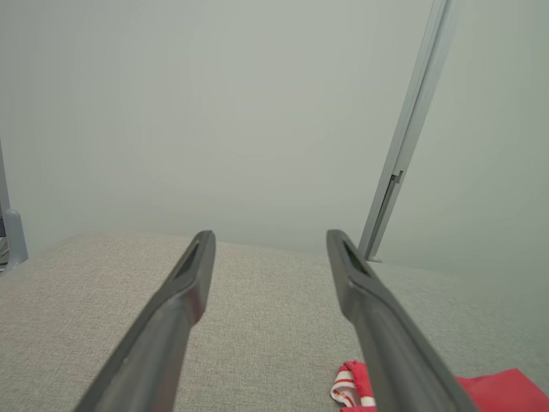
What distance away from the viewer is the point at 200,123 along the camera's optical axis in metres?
0.671

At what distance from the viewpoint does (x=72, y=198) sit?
715 millimetres

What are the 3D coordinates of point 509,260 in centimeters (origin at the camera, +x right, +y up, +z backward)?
(72.4, -16.6, -82.6)

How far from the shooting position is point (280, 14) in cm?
60.8

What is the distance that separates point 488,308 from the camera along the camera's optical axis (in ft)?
1.326

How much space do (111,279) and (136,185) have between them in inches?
16.61

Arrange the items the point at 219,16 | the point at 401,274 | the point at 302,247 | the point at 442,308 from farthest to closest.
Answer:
the point at 302,247
the point at 219,16
the point at 401,274
the point at 442,308

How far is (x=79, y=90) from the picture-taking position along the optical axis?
0.634 m

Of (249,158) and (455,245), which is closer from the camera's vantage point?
(249,158)

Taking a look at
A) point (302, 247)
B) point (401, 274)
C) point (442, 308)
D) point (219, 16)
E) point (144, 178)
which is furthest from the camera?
point (302, 247)

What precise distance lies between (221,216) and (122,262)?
374 mm

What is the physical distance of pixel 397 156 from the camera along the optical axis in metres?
0.729

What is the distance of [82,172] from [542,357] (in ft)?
3.045

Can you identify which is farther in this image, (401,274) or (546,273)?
(546,273)

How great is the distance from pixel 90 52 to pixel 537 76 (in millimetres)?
1055

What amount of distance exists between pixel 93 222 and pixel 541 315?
3.175 ft

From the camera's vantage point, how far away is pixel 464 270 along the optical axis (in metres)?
0.836

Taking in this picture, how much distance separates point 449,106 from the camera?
0.695 meters

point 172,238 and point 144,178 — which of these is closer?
point 172,238

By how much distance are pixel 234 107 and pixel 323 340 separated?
1.799ft

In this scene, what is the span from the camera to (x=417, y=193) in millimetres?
765

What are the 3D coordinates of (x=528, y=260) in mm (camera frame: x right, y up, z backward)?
(787, -167, -825)

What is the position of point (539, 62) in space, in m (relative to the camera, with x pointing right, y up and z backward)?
(0.649, 0.354, -0.660)
